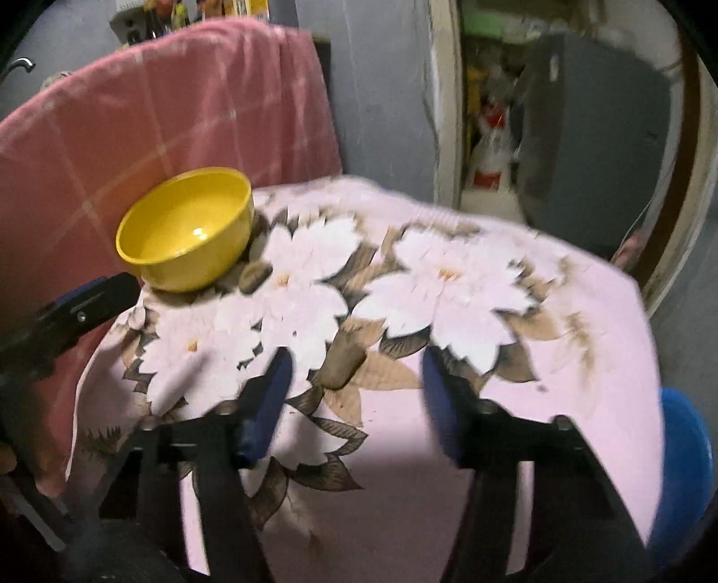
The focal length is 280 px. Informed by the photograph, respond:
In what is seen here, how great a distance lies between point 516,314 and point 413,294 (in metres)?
0.065

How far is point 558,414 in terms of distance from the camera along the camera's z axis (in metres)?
0.099

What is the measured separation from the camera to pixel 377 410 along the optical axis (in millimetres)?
135

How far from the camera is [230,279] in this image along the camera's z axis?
0.734 ft

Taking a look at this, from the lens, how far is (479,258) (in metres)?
0.171

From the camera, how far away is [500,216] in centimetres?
111.6

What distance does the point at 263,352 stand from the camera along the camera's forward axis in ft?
0.564

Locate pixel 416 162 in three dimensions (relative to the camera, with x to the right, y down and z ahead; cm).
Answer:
(13.4, -26.5, 54.4)

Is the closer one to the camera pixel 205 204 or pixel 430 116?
pixel 205 204

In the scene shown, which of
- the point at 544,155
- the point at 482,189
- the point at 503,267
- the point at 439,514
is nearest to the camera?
the point at 439,514

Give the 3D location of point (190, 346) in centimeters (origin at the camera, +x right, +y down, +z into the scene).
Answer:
(-12.1, 4.6, 17.5)

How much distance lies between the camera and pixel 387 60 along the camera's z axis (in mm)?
401

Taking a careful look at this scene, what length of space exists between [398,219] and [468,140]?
132.6 cm

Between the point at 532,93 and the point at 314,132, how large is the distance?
101.9 cm

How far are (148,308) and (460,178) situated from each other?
64.9 centimetres

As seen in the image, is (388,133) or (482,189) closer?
(388,133)

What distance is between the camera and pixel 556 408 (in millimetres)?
102

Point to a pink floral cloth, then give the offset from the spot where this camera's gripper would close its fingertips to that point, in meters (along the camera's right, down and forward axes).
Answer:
(448, 278), offset (0.058, -0.040, 0.036)
